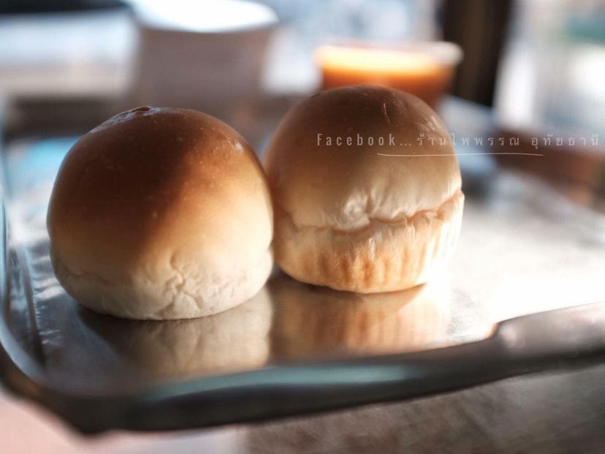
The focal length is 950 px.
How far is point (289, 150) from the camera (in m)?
0.317
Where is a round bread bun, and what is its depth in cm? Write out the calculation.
Position in the image: (161, 216)
Opposite edges: (49, 216), (270, 216)
Size in the image = 270 - 49 = 221 px
Physical size: about 6.8 cm
Depth = focal length * physical size / size in the image = 950 * 6.8 / 221 = 29.2 cm
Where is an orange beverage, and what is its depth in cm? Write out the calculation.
Position in the image: (391, 66)
Opposite edges: (316, 62), (454, 69)
Size in the image = sqrt((454 - 316)^2 + (69 - 62)^2) = 138 px
Physical size: about 7.3 cm
Depth = focal length * physical size / size in the image = 950 * 7.3 / 138 = 50.3 cm
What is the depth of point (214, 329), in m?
0.293
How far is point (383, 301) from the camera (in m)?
0.316
